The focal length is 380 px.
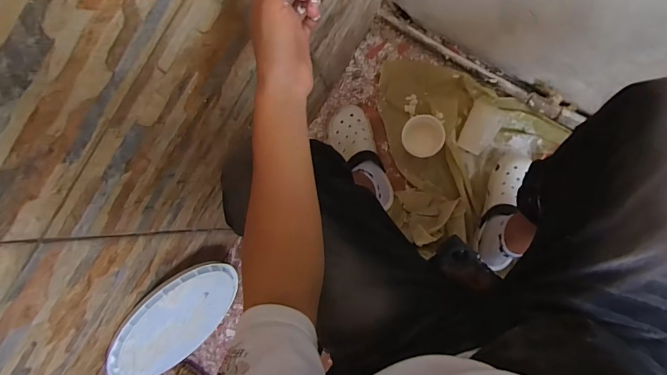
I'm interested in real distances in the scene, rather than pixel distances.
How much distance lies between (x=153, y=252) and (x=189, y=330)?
12.00 inches

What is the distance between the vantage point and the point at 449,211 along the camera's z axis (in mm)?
842

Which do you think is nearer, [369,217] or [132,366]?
[369,217]

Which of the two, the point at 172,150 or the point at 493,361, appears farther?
the point at 172,150

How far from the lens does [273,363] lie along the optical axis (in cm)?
31.5

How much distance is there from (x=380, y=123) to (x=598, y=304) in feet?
2.029

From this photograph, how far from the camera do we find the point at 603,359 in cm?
36.4

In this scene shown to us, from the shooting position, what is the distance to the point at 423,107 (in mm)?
900

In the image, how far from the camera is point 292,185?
1.218 ft

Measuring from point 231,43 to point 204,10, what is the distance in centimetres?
7.5

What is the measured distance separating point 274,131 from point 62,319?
0.423m

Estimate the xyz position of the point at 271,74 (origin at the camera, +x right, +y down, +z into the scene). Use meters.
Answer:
(-0.058, -0.106, 0.356)

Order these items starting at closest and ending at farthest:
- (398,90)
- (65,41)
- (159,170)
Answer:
(65,41), (159,170), (398,90)

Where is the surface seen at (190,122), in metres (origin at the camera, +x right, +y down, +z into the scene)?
(-0.197, -0.089, 0.522)

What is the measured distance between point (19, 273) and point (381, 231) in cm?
41.7

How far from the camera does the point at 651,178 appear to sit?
0.426 meters

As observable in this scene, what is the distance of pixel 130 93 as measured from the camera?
40.0cm

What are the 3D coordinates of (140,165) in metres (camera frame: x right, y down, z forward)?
(-0.246, -0.029, 0.480)

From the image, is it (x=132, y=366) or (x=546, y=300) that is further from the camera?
(x=132, y=366)

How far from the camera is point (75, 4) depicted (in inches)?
11.83

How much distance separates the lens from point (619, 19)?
58.0 centimetres

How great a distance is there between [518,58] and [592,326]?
603 mm

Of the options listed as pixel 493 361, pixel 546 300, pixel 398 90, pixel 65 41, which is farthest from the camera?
pixel 398 90
